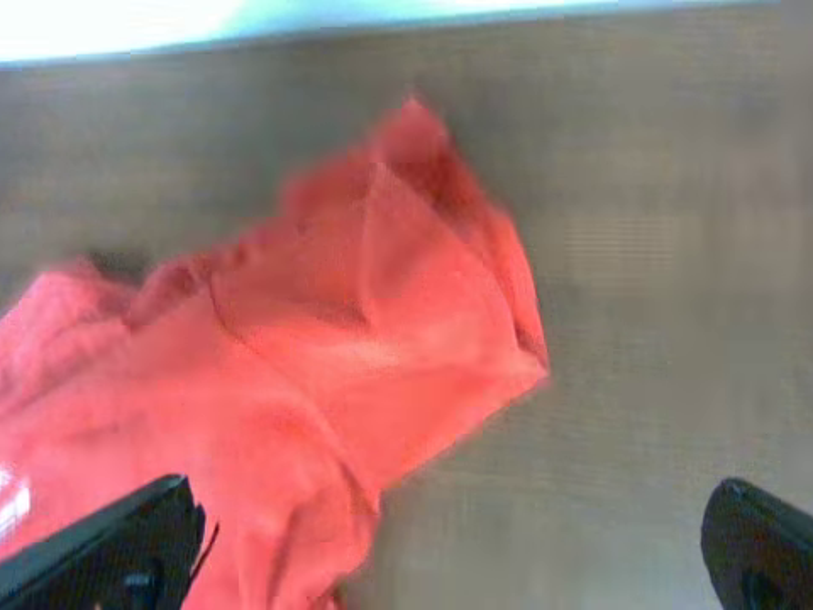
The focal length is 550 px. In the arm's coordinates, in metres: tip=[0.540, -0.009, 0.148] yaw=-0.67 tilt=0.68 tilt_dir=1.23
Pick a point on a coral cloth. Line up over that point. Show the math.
Coral cloth: at (307, 354)
Where the gripper would land: (539, 454)
Error right in the picture ≈ -0.099 m
Error up in the picture ≈ 0.043 m
Picture right, in the arm's axes = (cos(yaw), sin(yaw)) = (cos(-0.67), sin(-0.67)) = (0.784, -0.621)
Picture up, in the arm's axes = (-sin(yaw), cos(yaw)) = (0.621, 0.784)
Move = error right × picture right + error up × picture up = -0.099 × (0.784, -0.621) + 0.043 × (0.621, 0.784) = (-0.051, 0.095) m
Goal = tip + move = (0.540, -0.009) + (-0.051, 0.095) = (0.489, 0.086) m
Distance to move = √((-0.051)² + 0.095²) = 0.108 m
Lined up already (within 0.02 m)? 0.108 ≥ 0.02, so no
